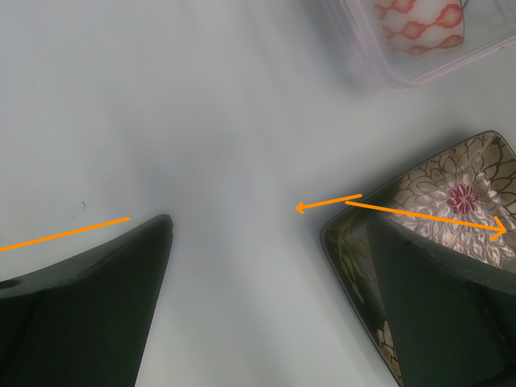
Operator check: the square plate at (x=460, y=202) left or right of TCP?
right
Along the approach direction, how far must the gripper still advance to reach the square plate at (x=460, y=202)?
approx. 10.7 cm
